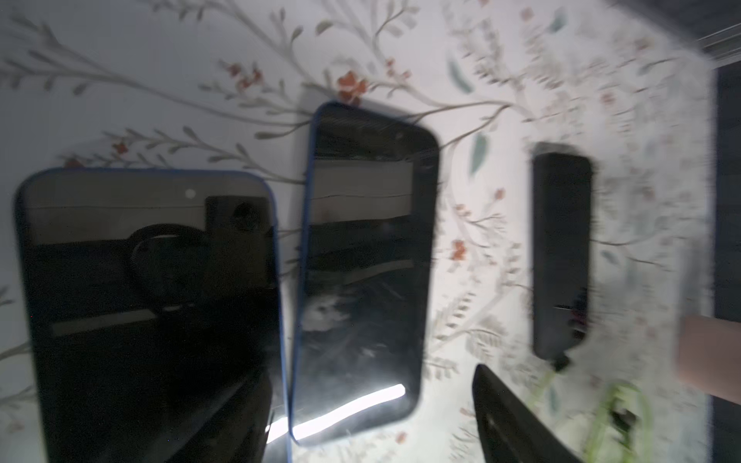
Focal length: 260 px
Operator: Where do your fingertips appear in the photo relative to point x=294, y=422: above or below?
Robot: above
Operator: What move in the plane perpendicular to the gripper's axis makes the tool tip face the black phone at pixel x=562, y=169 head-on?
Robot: 14.5 centimeters to the right, 3.9 centimeters up
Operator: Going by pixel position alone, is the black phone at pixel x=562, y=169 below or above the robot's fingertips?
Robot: above
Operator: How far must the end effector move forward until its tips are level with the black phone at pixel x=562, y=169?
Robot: 13.2 centimeters
